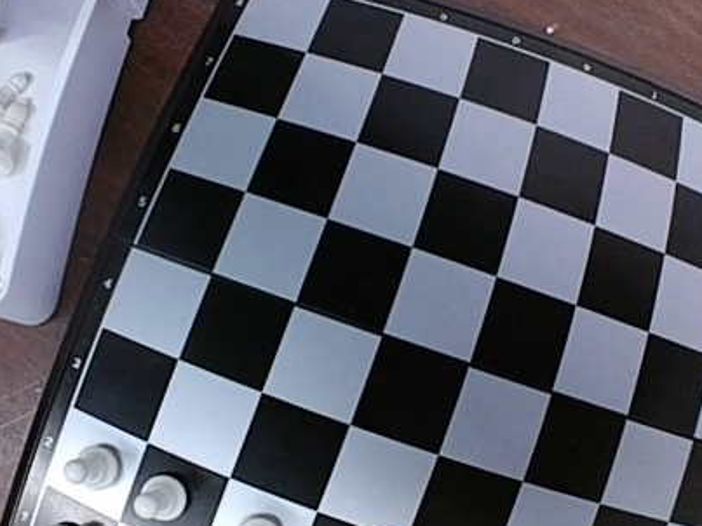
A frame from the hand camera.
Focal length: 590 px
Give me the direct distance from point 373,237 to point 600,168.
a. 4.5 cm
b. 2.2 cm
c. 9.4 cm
c
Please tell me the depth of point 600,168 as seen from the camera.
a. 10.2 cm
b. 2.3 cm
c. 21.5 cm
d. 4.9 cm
c
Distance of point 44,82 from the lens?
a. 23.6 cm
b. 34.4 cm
a
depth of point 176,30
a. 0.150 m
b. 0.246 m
b
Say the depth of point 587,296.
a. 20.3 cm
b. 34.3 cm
a
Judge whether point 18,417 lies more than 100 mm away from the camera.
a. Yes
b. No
a
